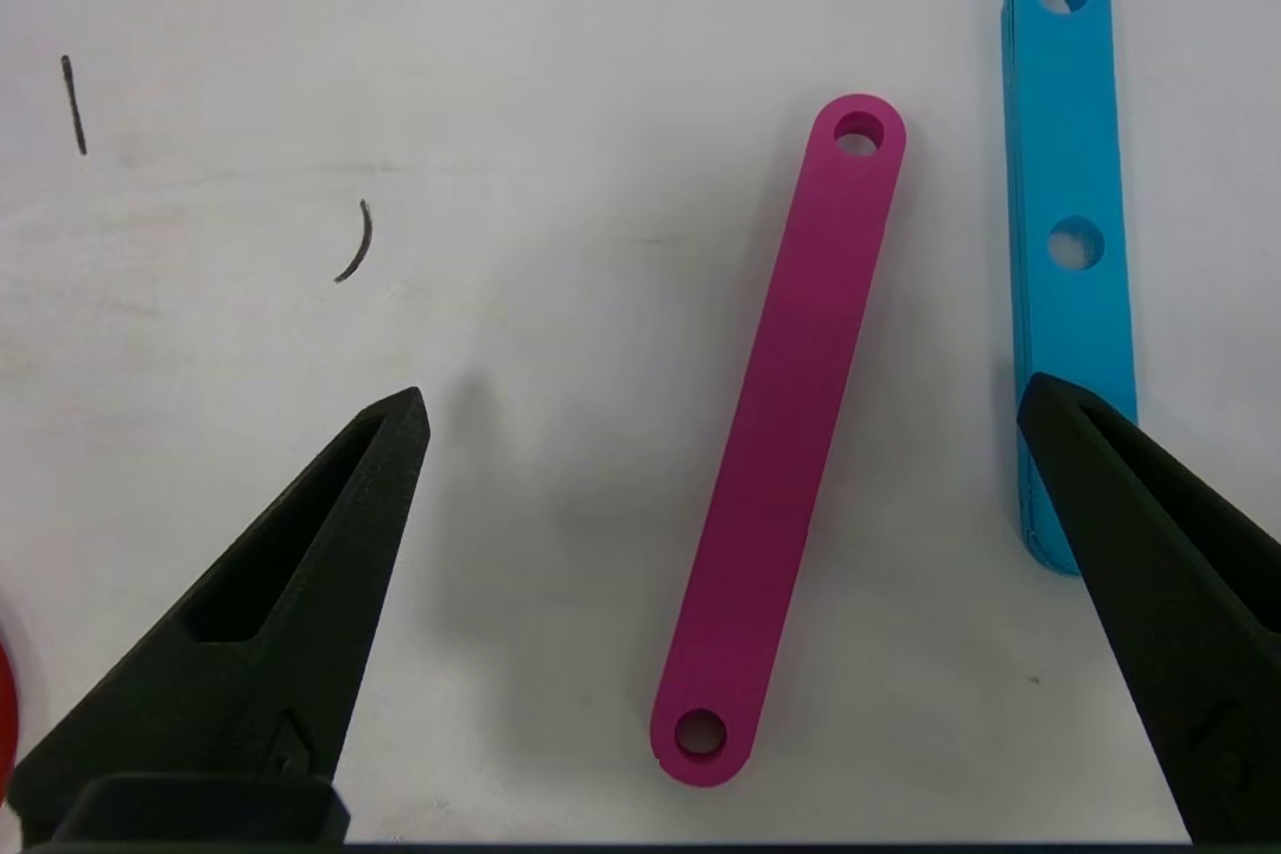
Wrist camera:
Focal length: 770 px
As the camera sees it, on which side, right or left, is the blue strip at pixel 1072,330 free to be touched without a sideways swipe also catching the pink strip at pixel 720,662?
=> right
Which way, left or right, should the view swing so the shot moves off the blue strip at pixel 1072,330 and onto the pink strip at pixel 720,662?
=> left
